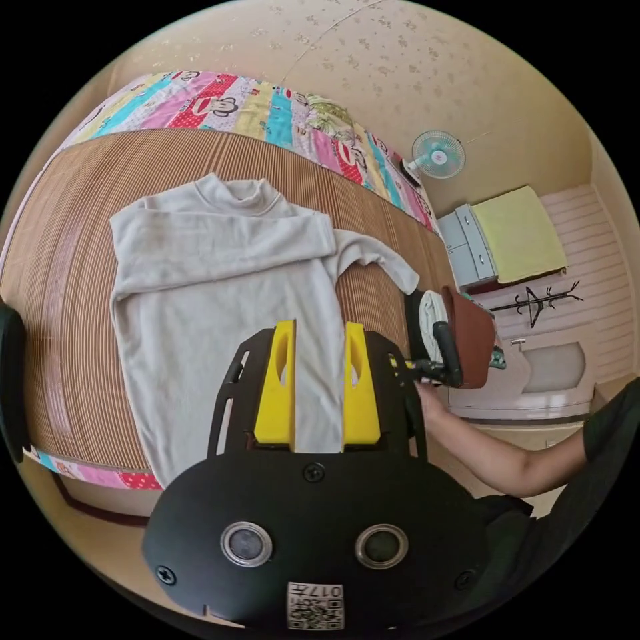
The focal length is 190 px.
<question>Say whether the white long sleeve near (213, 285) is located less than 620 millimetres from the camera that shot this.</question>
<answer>yes</answer>
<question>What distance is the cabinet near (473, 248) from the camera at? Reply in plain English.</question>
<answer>I'd say 1564 millimetres.</answer>
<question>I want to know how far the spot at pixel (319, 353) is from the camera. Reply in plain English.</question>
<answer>407 millimetres.</answer>
